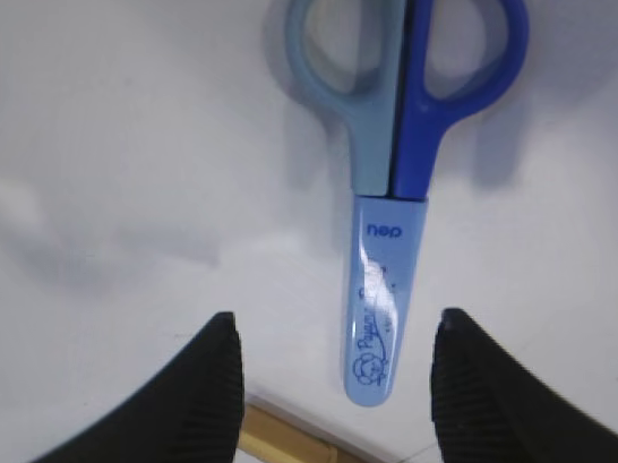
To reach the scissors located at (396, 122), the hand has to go right.
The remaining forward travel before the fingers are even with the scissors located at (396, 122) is 2.7 cm.
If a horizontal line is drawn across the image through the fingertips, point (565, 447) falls below it.
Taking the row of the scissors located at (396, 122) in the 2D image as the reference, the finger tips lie below it.
